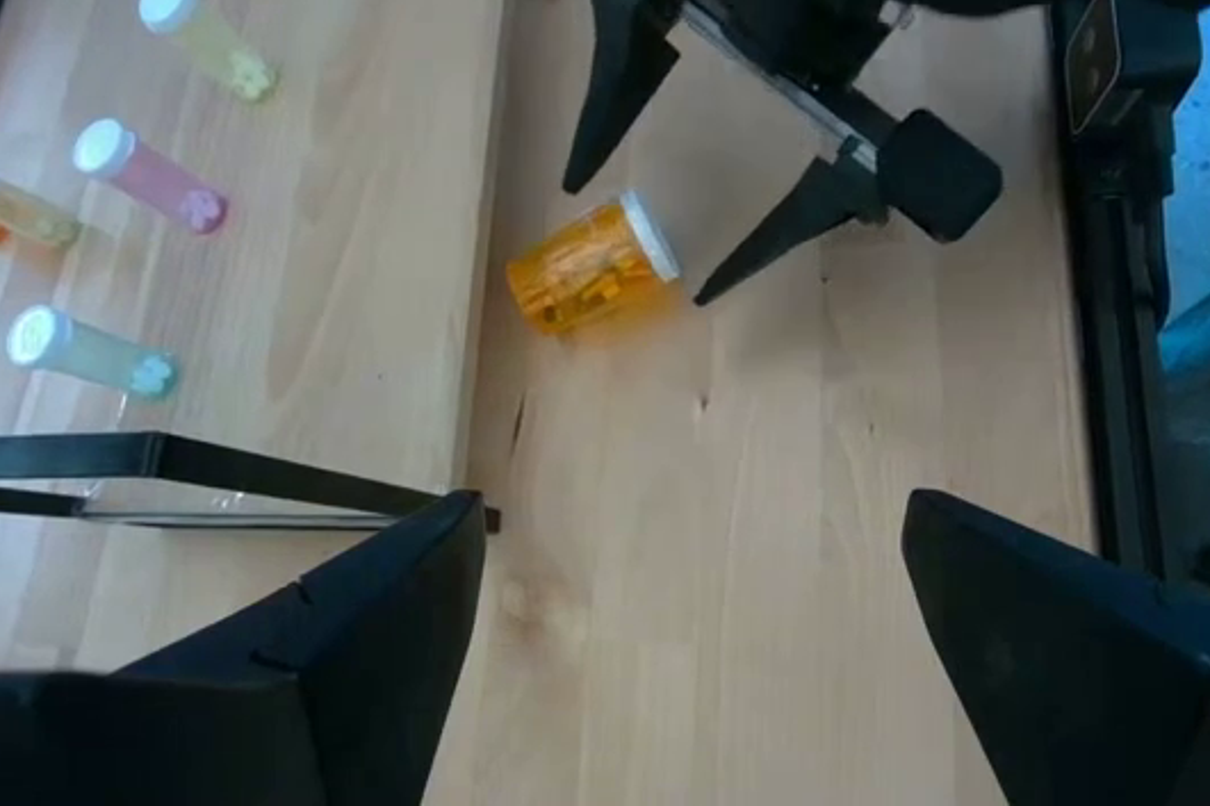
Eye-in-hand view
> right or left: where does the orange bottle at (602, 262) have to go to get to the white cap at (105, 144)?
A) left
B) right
A
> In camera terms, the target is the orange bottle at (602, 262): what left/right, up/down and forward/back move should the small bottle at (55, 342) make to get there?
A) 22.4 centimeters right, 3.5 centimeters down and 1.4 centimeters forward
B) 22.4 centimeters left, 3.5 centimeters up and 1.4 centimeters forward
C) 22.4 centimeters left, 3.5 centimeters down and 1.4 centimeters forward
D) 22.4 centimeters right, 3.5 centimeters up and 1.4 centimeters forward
D
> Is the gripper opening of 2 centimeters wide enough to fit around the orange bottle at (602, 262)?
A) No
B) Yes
A
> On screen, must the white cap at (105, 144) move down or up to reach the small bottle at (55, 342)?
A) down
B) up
A
